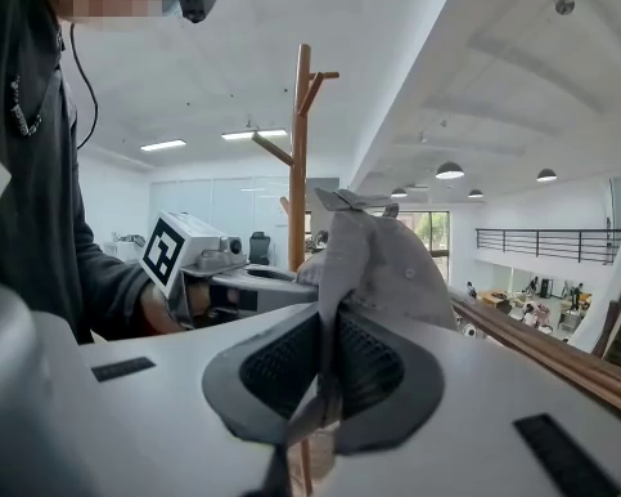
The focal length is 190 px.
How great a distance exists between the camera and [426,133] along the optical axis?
2.99 metres

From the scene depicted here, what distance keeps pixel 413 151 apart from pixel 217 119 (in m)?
4.83

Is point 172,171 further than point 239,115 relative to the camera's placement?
Yes

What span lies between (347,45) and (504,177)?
19.932 feet

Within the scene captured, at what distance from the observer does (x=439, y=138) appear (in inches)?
140.71

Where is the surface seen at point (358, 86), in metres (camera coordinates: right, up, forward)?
(0.753, 2.661, 2.482)

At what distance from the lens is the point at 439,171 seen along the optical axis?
2765 millimetres

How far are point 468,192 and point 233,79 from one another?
7527 millimetres

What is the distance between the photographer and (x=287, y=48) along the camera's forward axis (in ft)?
5.87

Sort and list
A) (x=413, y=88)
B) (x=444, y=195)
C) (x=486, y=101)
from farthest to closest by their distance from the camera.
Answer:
(x=444, y=195) > (x=486, y=101) > (x=413, y=88)

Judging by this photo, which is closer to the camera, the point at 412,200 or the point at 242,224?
the point at 242,224

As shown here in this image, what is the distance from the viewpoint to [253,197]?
4.17 metres

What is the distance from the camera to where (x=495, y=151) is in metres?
3.53

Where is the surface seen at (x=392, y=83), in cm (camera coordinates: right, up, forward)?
(58.1, 117.5, 100.9)

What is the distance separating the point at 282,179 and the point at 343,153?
4.969ft

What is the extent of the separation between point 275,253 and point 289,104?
10.040 ft

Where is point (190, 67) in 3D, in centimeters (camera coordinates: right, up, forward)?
(-194.8, 263.5, 197.3)

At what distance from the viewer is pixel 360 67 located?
6.719 ft

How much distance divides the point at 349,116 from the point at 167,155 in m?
4.61

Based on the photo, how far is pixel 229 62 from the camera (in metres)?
1.98

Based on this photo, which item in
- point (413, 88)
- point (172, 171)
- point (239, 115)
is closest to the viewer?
point (413, 88)

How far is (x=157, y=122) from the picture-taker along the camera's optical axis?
3.29 meters
